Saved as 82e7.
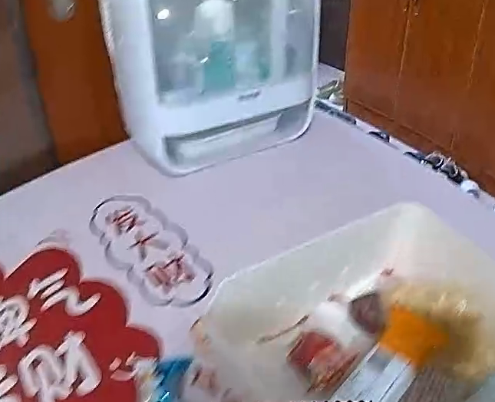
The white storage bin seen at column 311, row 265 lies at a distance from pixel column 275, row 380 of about 10.5 centimeters.
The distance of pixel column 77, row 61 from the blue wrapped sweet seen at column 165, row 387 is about 50.6 centimeters.
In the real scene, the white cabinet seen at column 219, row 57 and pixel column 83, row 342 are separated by 39.1 centimeters, point to point.
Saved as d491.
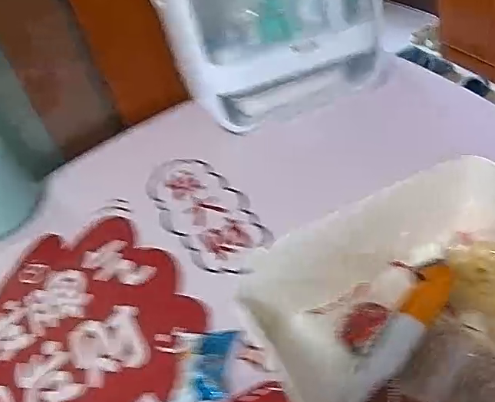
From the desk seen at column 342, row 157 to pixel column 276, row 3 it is 21.0 centimeters.
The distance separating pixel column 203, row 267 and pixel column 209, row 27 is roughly 27.6 centimeters.
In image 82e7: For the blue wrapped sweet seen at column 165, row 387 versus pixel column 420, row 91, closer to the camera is the blue wrapped sweet seen at column 165, row 387.
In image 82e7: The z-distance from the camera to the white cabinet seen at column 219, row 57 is 60.6 centimeters.
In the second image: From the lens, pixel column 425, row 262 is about 39.4 centimeters away.
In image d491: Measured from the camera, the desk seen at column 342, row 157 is 54.0 centimeters away.
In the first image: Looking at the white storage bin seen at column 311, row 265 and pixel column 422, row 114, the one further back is pixel column 422, row 114.
